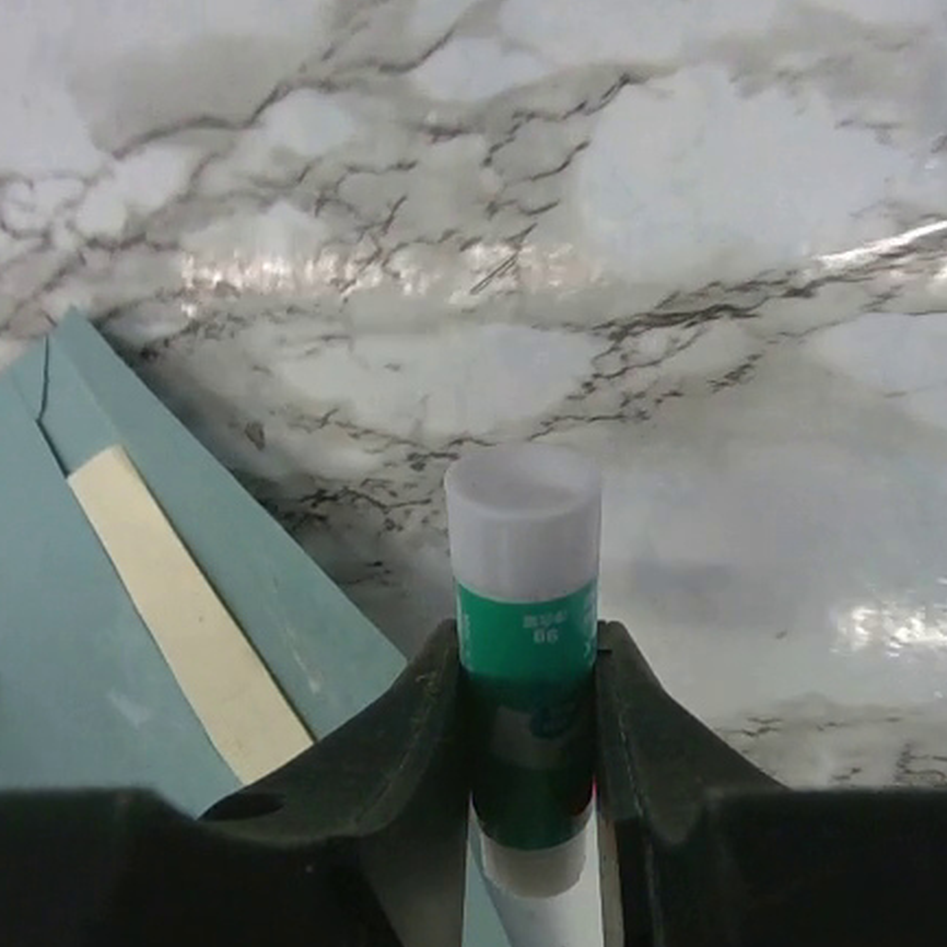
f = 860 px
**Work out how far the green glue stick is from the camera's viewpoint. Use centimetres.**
About 10.2 centimetres.

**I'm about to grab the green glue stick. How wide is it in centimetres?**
About 1.7 centimetres, judging by the image.

